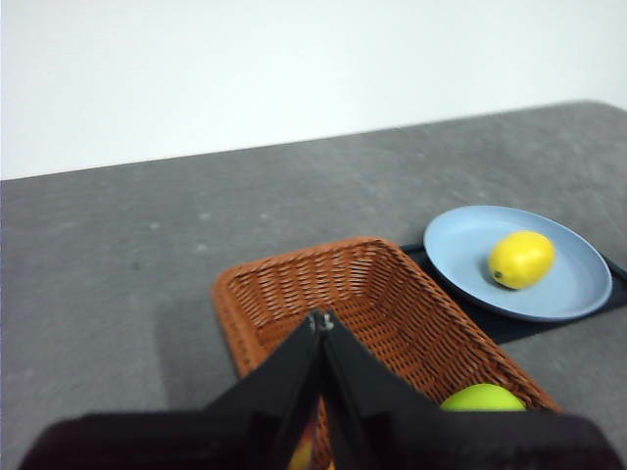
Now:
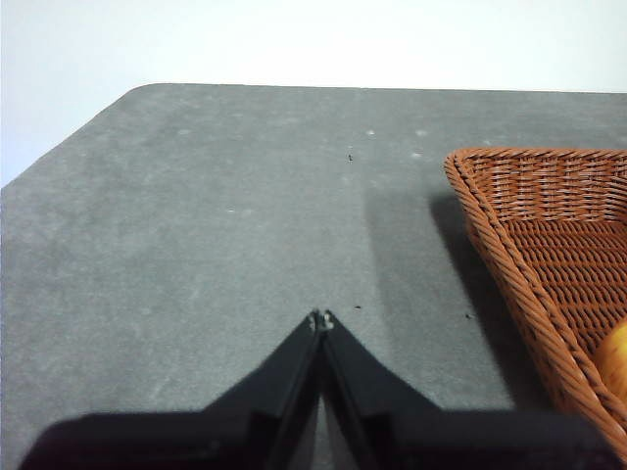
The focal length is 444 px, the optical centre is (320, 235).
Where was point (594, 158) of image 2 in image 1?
[335, 251]
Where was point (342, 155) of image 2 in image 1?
[127, 264]
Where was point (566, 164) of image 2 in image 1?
[315, 260]
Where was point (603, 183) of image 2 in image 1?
[347, 268]
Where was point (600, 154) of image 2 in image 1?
[338, 247]
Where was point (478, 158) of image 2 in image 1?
[244, 275]
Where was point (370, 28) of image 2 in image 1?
[135, 108]
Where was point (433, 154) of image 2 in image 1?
[216, 243]
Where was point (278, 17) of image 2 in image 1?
[28, 109]
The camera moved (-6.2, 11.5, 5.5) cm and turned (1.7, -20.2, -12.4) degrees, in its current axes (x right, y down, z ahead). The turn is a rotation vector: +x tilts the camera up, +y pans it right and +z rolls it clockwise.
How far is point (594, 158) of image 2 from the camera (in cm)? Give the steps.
Same point in image 1: (335, 251)
Lens distortion: small
With the camera's turn undone = (335, 251) rotated by (-1.7, 20.2, 12.4) degrees = (494, 287)
Parallax in y = 287 - 158 = 129 px
Pixels from centre = 287 - 235 = 52 px
Depth = (focal length · move down - pixels from centre · move ahead) / parallax = (444 · 11.5 - 52 · 5.5) / 129 = (5106 - 286) / 129 = 4820 / 129 = 37.4 cm
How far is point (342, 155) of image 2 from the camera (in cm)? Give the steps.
Same point in image 1: (127, 264)
Lens distortion: small
With the camera's turn undone = (127, 264) rotated by (-1.7, 20.2, 12.4) degrees = (290, 252)
Parallax in y = 252 - 155 = 97 px
Pixels from centre = 252 - 235 = 17 px
Depth = (focal length · move down - pixels from centre · move ahead) / parallax = (444 · 11.5 - 17 · 5.5) / 97 = (5106 - 93.5) / 97 = 5012.5 / 97 = 51.7 cm
